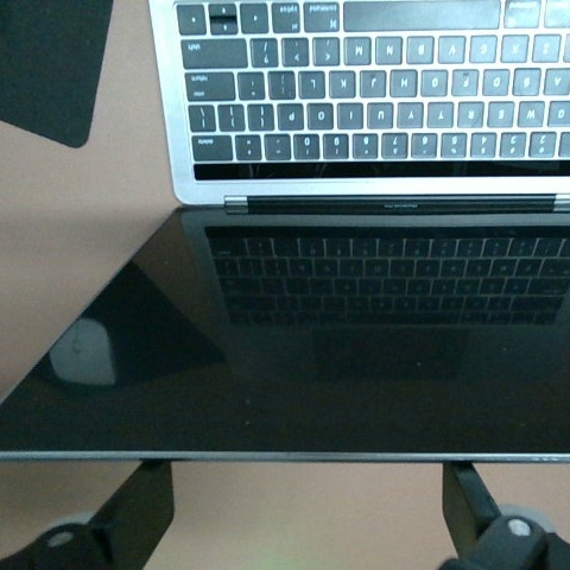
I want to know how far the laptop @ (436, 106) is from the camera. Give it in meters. The camera depth at the laptop @ (436, 106) is 0.285 m.
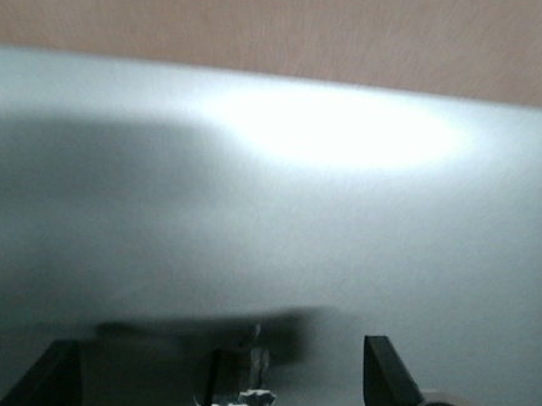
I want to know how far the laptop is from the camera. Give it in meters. The camera depth at the laptop is 0.165 m.
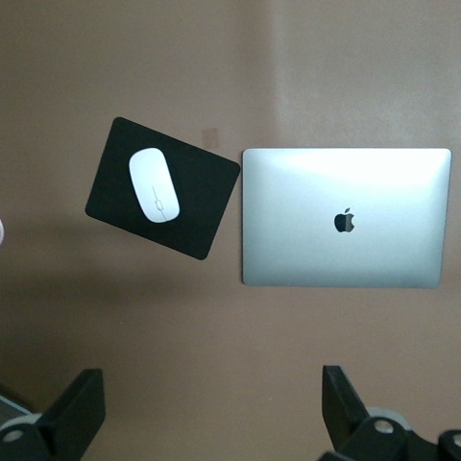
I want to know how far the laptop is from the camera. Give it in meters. The camera depth at the laptop is 0.559 m.
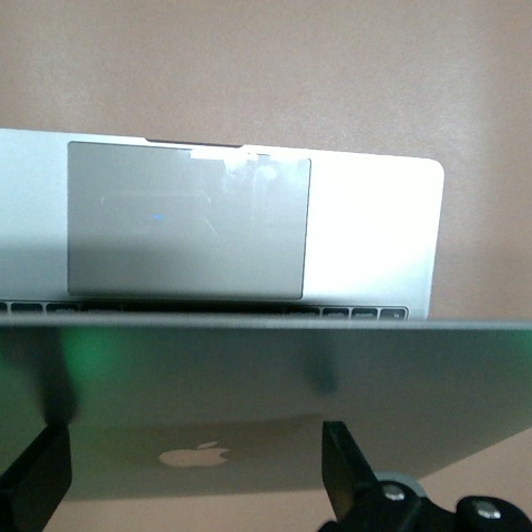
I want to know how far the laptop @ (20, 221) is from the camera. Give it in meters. The camera depth at the laptop @ (20, 221) is 0.229 m.
